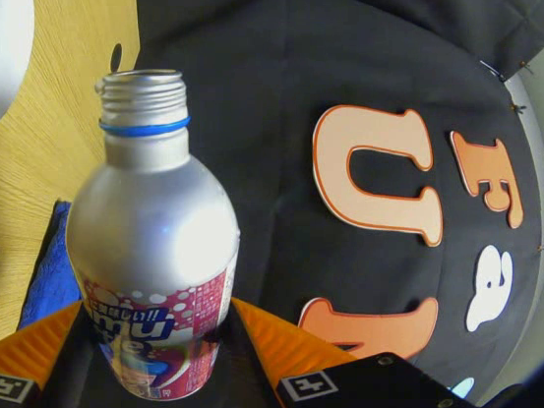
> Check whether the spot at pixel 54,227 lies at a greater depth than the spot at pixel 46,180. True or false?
True.
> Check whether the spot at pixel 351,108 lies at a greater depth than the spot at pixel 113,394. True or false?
True.
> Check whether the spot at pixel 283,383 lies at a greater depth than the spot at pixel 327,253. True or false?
False.
